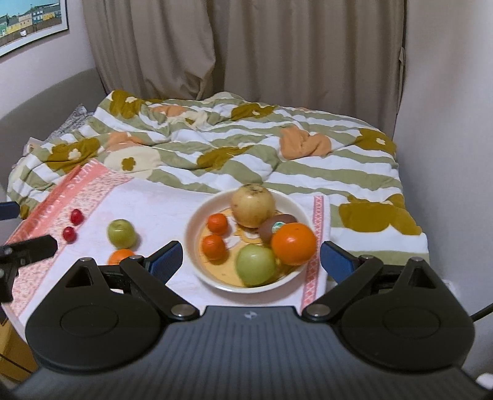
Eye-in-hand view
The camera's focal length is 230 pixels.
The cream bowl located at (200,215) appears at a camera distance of 373mm.
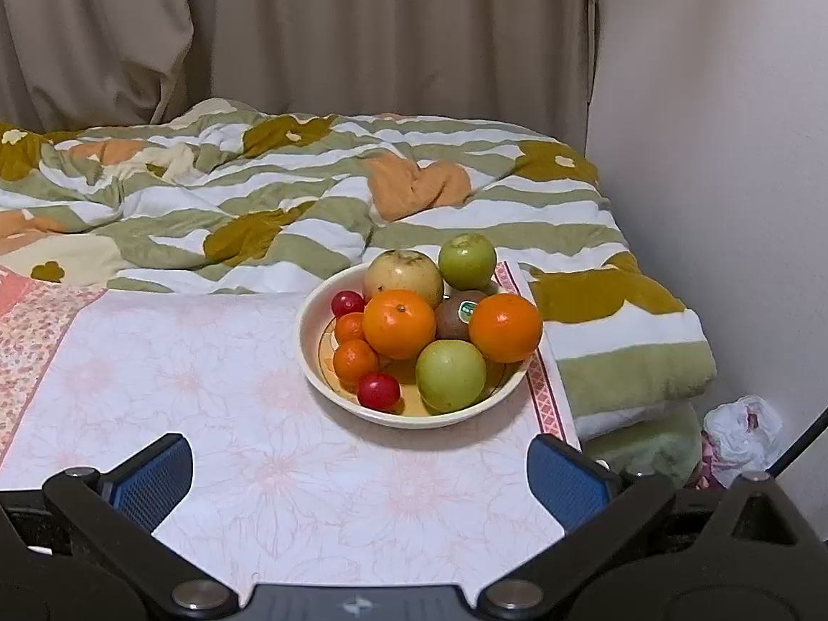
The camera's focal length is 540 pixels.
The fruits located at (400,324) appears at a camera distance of 404mm.
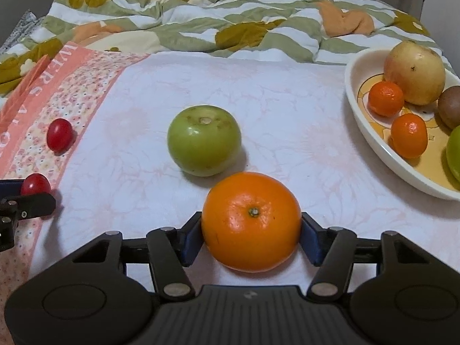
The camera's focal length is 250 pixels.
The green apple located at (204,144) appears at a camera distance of 157mm.
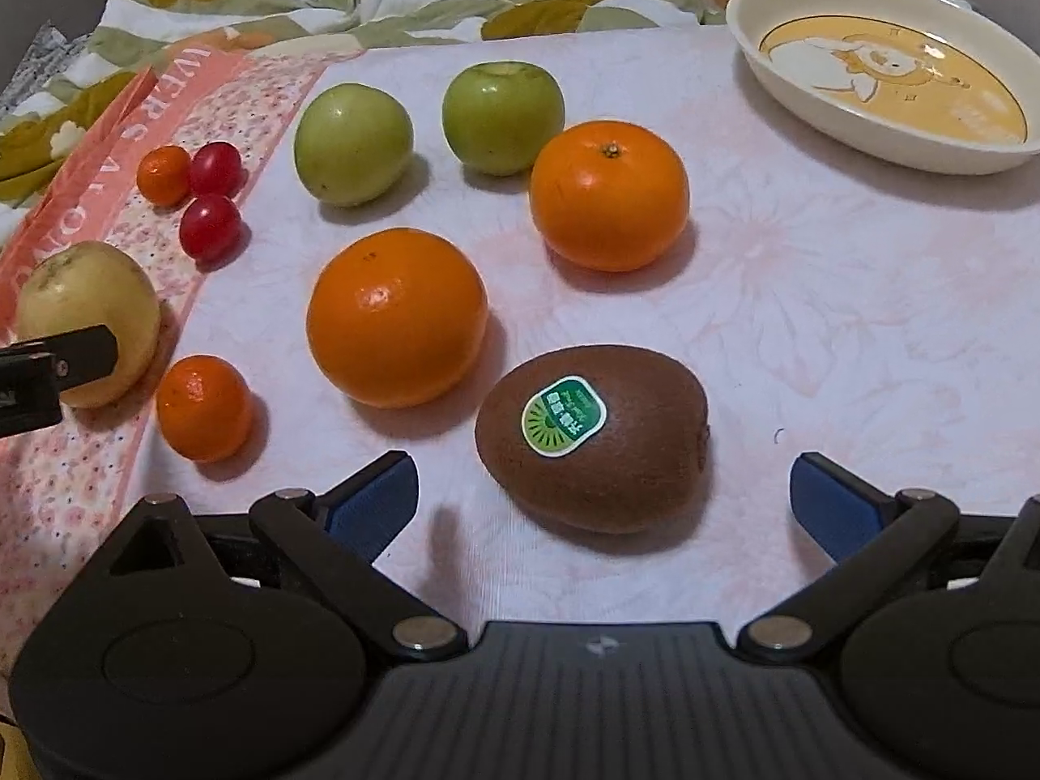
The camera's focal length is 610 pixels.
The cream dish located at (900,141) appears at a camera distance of 221mm.
